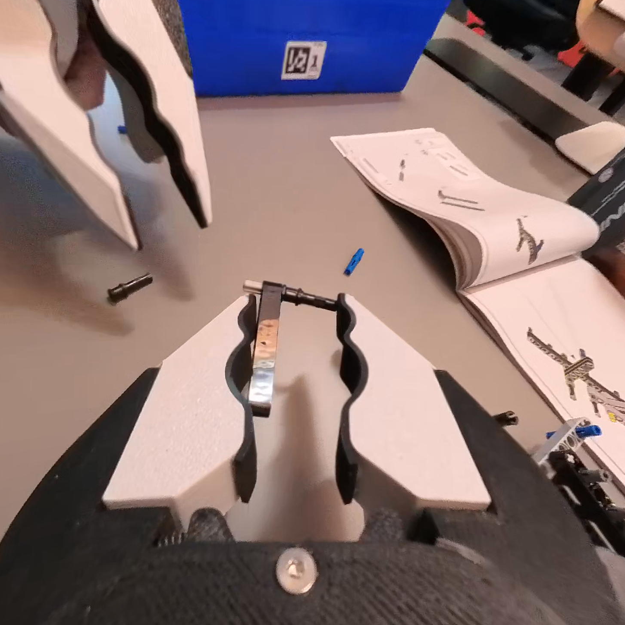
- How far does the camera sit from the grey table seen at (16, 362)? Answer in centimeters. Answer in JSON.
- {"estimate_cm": 15.5}
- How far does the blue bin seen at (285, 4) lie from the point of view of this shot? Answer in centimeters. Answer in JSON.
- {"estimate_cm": 28.7}
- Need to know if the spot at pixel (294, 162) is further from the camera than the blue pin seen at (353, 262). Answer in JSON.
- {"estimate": true}
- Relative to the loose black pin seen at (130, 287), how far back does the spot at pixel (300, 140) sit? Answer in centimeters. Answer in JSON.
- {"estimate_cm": 12.8}
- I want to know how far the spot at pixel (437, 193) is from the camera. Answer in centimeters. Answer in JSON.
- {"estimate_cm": 29.6}
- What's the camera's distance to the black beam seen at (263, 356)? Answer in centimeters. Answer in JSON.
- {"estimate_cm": 12.5}
